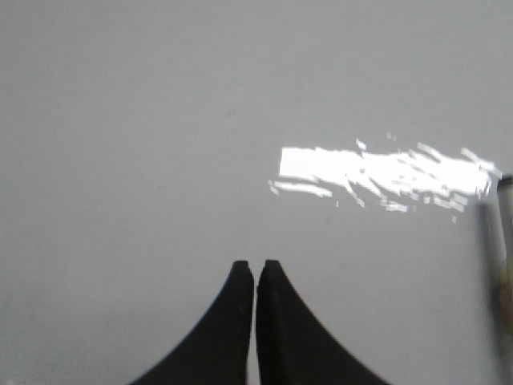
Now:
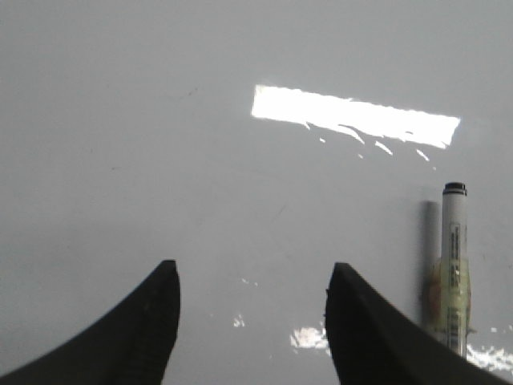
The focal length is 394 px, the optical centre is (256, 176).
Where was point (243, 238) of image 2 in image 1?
[293, 249]
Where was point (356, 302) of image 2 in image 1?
on the gripper
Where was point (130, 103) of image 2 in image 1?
[176, 127]
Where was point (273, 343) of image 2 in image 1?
hidden
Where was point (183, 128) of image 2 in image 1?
[226, 147]
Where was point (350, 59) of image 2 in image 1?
[382, 76]
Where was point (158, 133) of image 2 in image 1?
[203, 153]
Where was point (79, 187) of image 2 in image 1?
[131, 206]
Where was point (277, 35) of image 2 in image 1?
[309, 60]
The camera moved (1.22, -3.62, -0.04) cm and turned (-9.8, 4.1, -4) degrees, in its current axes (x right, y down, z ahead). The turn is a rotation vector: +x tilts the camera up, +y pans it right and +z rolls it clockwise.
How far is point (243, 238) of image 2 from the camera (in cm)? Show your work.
Same point in image 1: (293, 249)
Lens distortion: small
Corrected for the turn = (293, 249) rotated by (9.8, -4.1, 4) degrees = (262, 182)
Shift in y = 182 - 238 = -56 px
Pixels from centre = 182 - 176 = 6 px
Depth = (focal length · move down - pixels from centre · move ahead) / shift = (394 · (-3.62) - 6 · (-0.04)) / (-56) = (-1426.28 - (-0.24)) / (-56) = -1426.04 / (-56) = 25.5 cm
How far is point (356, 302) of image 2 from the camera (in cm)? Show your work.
Same point in image 1: it moves with the camera, so can't triangulate
Depth ≈ 9.1 cm
